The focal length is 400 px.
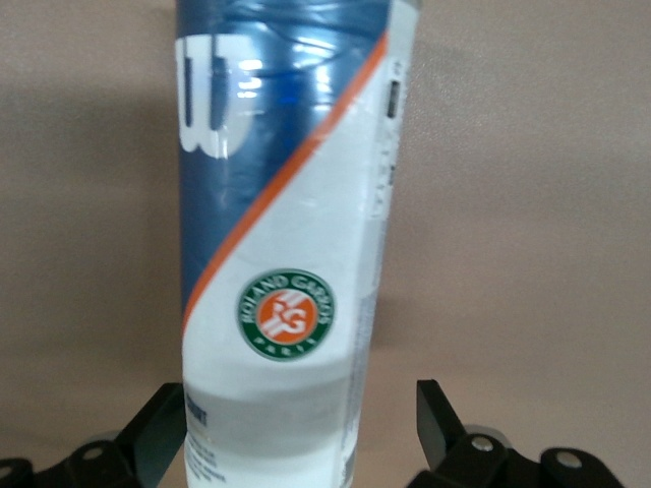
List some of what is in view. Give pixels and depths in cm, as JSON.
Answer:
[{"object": "can", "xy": [286, 255], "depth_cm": 10.6}]

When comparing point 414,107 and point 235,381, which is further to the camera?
point 414,107

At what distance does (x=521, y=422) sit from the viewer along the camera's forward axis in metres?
0.235

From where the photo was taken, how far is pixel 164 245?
17.8cm

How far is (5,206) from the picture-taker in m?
0.166

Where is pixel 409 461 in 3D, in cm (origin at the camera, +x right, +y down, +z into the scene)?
(4.9, 12.9, 23.5)

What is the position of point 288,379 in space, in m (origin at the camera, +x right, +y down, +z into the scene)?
(-0.012, 0.040, 0.118)

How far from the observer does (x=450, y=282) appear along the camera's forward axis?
0.200 meters

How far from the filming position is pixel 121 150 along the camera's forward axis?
164mm

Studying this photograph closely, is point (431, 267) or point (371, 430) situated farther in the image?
point (371, 430)

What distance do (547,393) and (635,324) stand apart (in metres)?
0.062

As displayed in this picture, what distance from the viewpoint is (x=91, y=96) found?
15.6 cm

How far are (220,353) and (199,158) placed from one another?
56mm

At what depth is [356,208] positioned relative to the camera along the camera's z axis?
10.8 cm

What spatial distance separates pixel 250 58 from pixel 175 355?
155mm

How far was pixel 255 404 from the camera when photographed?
120mm

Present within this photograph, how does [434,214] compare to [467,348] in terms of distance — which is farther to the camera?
[467,348]

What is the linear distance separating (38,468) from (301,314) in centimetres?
20.0
